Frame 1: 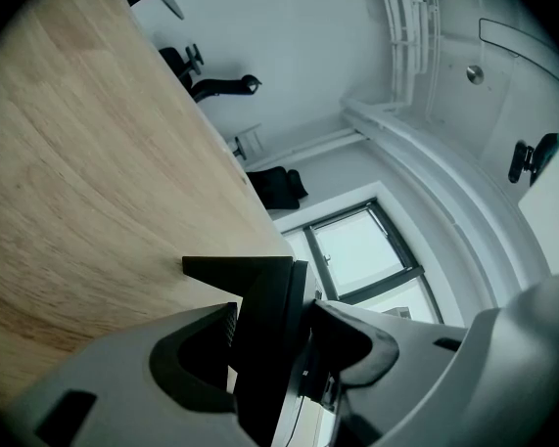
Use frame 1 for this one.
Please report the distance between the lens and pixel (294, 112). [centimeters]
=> 174 centimetres
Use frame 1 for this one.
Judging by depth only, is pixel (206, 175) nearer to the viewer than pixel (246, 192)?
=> yes
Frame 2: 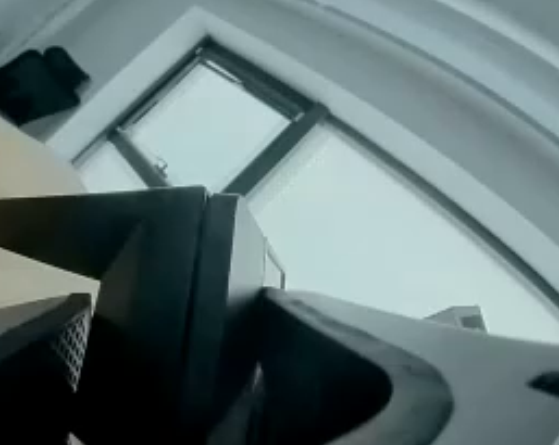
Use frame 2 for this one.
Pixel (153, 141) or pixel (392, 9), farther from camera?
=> pixel (153, 141)
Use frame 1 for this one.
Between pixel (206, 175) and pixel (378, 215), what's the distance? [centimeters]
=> 186 centimetres
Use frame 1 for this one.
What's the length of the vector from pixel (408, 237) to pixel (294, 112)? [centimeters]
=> 203 centimetres
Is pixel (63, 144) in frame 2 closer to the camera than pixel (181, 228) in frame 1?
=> no
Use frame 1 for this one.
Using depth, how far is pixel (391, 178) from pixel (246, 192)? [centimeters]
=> 176 centimetres
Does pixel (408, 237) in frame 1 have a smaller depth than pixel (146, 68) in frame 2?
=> yes
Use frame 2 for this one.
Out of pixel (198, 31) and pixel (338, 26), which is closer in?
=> pixel (338, 26)
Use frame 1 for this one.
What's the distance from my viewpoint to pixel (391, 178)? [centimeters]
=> 143 centimetres
